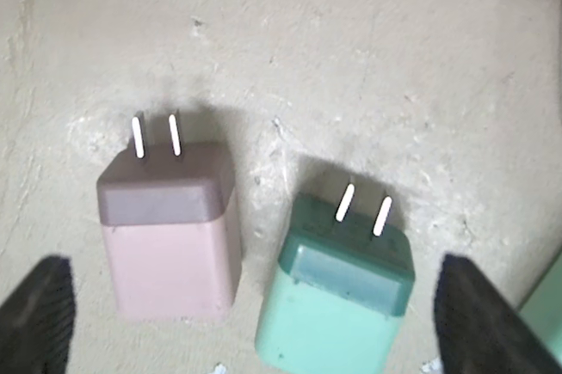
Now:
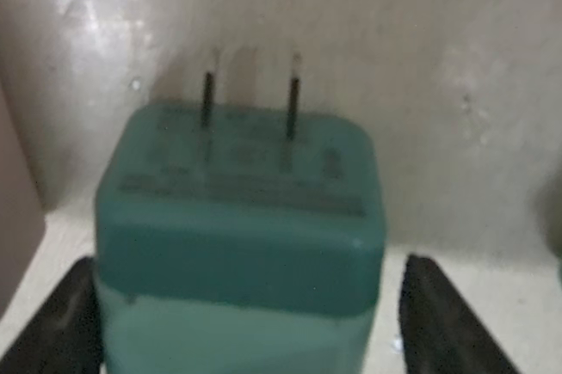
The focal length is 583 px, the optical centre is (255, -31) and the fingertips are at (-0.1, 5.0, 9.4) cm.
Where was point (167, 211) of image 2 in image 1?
[320, 244]
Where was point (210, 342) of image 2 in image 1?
[325, 314]
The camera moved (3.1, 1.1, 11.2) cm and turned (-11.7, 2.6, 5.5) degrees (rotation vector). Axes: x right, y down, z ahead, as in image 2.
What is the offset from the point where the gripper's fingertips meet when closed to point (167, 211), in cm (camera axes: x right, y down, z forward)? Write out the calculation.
Match in image 1: (320, 244)
Lens distortion: small
Without the rotation = (320, 244) rotated by (11.7, -2.6, -5.5) degrees = (308, 103)
Disparity in x = 308 − 167 = 141 px
Pixels from centre = 308 − 255 = 53 px
Depth = (focal length × move right − pixels from centre × move ahead) ÷ disparity = (583 × 3.1 − 53 × 11.2) ÷ 141 = (1807.3 − 593.6) ÷ 141 = 1213.7 ÷ 141 = 8.6 cm
Right of the camera ≈ -1.3 cm
Down from the camera ≈ 3.4 cm
Offset = (right, down, depth) − fingertips = (-1.3, 3.4, 8.6) − (-0.1, 5.0, 9.4) = (-1.2, -1.6, -0.8) cm
Between the fingers? no
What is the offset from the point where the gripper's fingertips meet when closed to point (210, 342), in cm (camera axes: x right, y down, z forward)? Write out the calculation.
Match in image 1: (325, 314)
Lens distortion: small, but non-square pixels can throw off triangulation
Depth by eye ≈ 8.3 cm
Right of the camera ≈ -0.6 cm
Down from the camera ≈ 5.0 cm
Offset = (right, down, depth) − fingertips = (-0.6, 5.0, 8.3) − (-0.1, 5.0, 9.4) = (-0.5, 0.0, -1.1) cm
Between the fingers? yes
